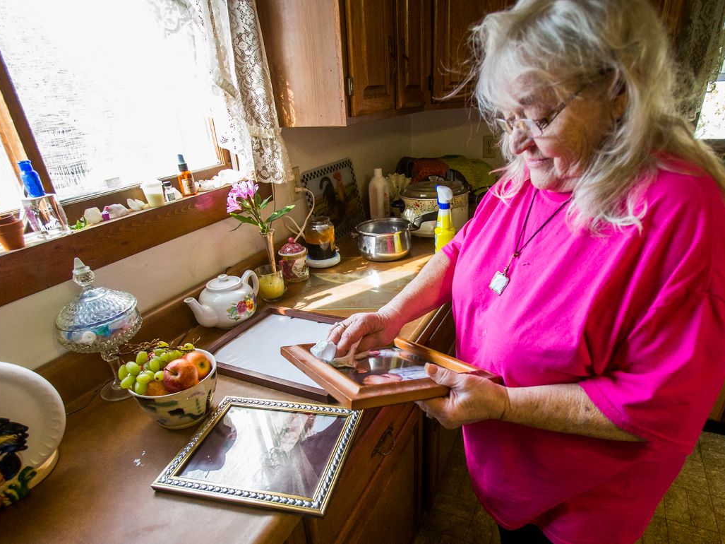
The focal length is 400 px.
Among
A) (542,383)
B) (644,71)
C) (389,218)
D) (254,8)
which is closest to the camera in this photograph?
(644,71)

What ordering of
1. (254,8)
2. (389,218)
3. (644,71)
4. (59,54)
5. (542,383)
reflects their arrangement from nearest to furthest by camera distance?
(644,71) < (542,383) < (59,54) < (254,8) < (389,218)

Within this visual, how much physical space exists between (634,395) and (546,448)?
208 millimetres

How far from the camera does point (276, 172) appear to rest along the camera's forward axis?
123 cm

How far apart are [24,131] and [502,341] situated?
1003 millimetres

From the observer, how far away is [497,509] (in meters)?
0.85

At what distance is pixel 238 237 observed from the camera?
130 centimetres

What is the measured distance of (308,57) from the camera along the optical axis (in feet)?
3.80

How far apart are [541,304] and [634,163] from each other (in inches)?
9.5

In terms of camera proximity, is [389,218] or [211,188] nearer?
[211,188]

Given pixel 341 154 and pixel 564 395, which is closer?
pixel 564 395

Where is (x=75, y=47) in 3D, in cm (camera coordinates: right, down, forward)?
(-63, -49, 88)

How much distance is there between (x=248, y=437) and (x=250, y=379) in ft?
0.57

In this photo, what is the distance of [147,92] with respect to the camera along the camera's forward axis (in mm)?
1048

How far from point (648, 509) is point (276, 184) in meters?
1.26

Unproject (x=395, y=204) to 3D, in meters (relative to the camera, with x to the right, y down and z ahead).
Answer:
(0.14, -0.29, 1.76)

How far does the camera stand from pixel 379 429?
2.70ft

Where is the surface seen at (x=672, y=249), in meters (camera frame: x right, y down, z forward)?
(0.41, -0.03, 0.54)

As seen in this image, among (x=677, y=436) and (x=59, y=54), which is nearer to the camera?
(x=677, y=436)

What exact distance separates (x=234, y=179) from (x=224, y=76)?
0.28m

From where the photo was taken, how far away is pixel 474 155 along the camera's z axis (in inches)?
91.0

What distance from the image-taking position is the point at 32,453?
639 mm

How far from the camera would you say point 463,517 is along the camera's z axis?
4.81 feet
